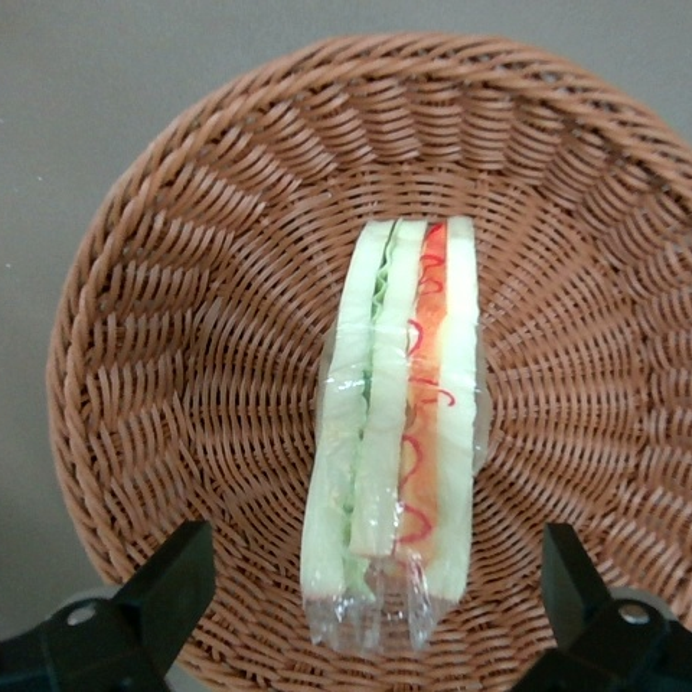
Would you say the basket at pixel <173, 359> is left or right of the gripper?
left
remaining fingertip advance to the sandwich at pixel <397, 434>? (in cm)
1.4 cm
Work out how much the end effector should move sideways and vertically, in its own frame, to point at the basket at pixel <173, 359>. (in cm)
10.3 cm left / 3.3 cm up
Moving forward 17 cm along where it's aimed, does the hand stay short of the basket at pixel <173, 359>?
no
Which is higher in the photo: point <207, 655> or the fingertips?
the fingertips
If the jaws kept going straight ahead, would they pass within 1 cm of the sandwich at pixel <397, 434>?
no
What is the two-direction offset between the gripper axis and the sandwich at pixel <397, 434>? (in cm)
0.4 cm right / 2.5 cm up
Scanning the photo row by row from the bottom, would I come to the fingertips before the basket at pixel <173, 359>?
yes
